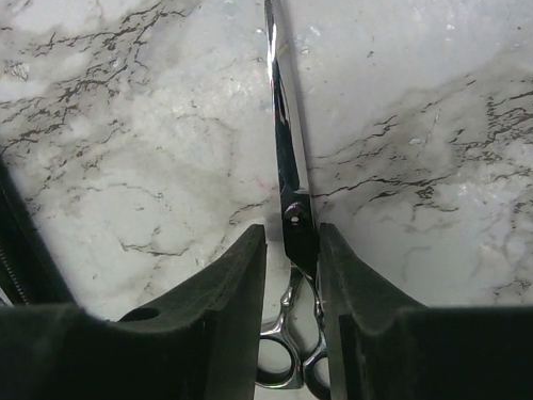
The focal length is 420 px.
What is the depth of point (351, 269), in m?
0.10
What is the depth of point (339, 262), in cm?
10.3
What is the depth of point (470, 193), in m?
0.14
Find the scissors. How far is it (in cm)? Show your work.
Location: (297, 211)
Opposite edges: (266, 1), (293, 388)
Size in pixels = √((293 - 266)² + (388 - 1)²) = 388 px
Physical size ≈ 14.8 cm
Depth = focal length × physical size / size in pixels = 420 × 14.8 / 388 = 16.0 cm
